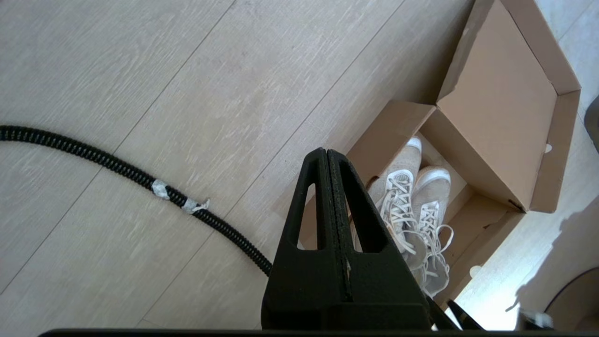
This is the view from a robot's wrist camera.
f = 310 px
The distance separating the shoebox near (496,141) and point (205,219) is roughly 53 cm.
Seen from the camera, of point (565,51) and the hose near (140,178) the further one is point (565,51).
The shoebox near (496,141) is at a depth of 54 cm.
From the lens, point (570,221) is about 85 cm away.
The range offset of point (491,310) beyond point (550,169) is 25 cm.
